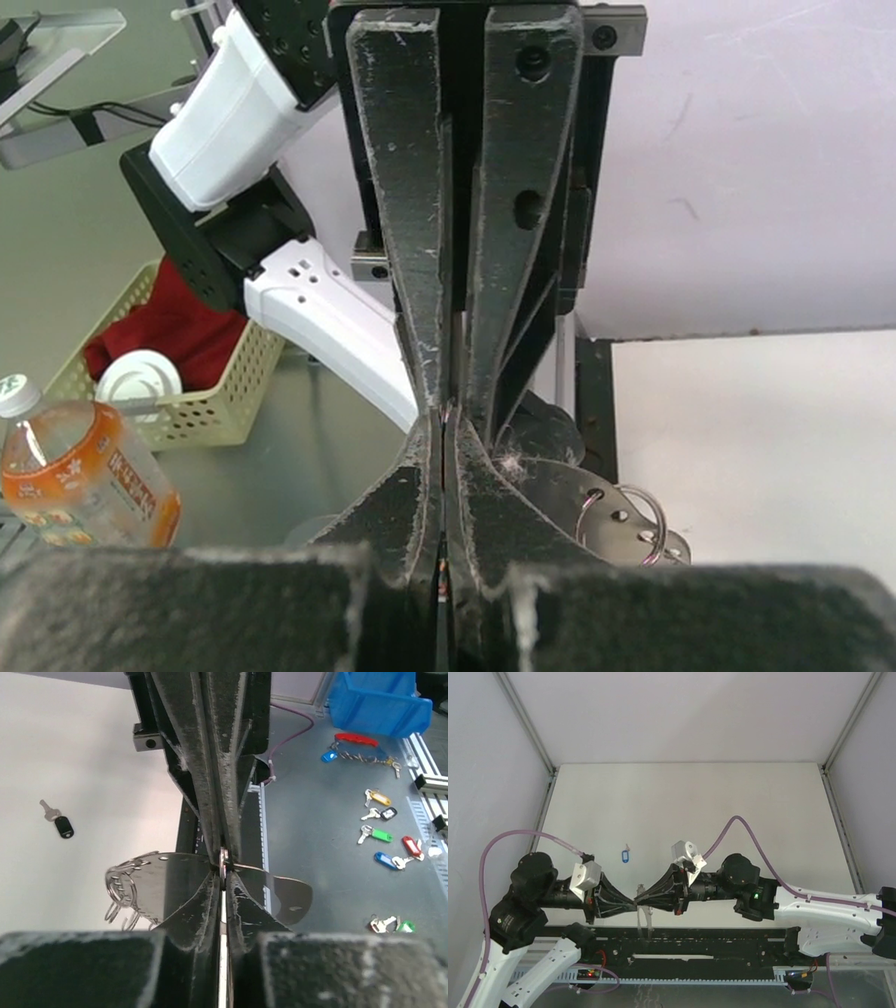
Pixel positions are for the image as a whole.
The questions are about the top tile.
**Question:** depth from camera for the bottle at (81, 469)
Reply in plain English.
**Answer:** The bottle at (81, 469) has a depth from the camera of 18.8in.

**Question:** In order to align with the bottle at (81, 469), should the arm translate left or right? Reply in plain English.
**Answer:** The bottle at (81, 469) lies to the gripper's left.

